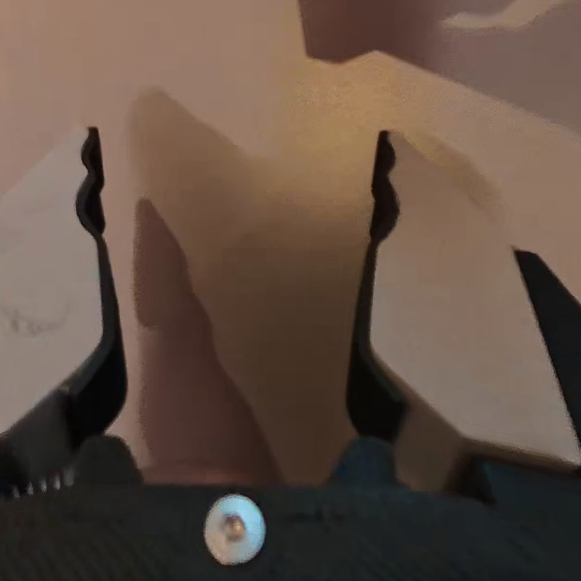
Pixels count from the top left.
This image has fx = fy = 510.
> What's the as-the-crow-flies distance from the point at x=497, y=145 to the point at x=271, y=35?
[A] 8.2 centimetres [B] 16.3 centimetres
[A]
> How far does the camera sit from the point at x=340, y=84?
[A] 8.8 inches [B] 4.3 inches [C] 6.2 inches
[C]
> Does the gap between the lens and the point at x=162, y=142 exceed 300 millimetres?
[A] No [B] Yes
[A]
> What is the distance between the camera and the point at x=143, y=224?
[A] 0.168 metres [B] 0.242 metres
[A]
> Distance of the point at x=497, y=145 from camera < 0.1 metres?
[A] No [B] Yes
[A]
